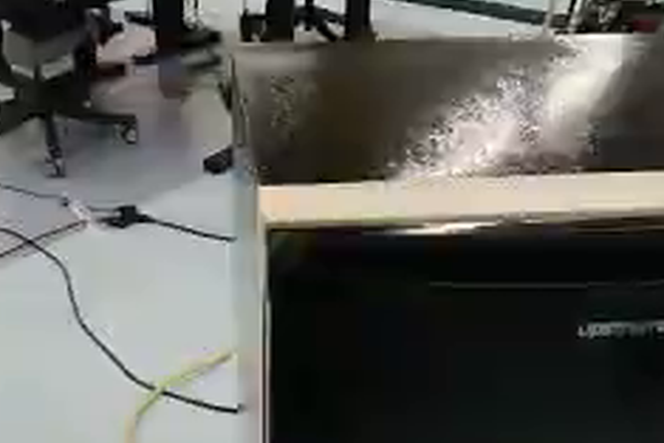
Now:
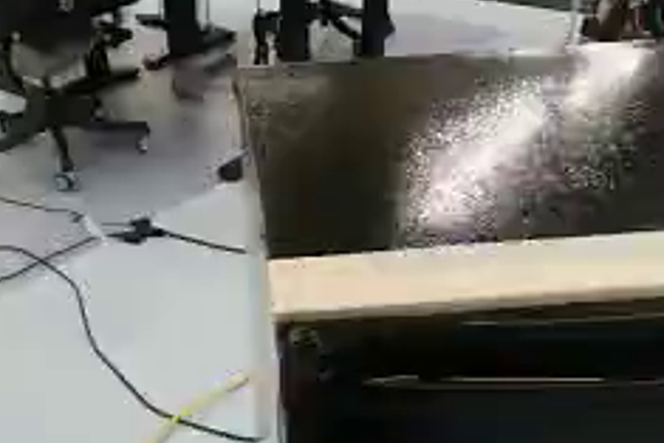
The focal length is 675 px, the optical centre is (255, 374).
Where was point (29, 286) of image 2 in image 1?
[17, 265]
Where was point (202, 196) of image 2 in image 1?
[187, 185]
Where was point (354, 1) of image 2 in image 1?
[337, 7]
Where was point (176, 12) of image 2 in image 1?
[165, 11]
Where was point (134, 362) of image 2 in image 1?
[119, 337]
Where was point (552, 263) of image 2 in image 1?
[488, 193]
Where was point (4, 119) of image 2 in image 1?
out of view
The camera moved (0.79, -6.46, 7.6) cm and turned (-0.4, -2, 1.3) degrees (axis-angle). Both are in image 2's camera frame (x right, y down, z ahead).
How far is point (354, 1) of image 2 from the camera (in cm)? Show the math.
Same point in image 1: (337, 7)
Lens distortion: small
Corrected for the turn = (337, 7) rotated by (0.4, 2, -1.3) degrees = (353, -3)
Parallax in y = -3 - 1 = -4 px, too small to triangulate
Depth by eye ≈ 358.4 cm
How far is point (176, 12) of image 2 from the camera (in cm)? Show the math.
Same point in image 1: (165, 11)
Lens distortion: small
Corrected for the turn = (165, 11) rotated by (0.4, 2, -1.3) degrees = (180, 8)
Parallax in x = 180 - 176 = 4 px, too small to triangulate
Depth by eye ≈ 321.4 cm
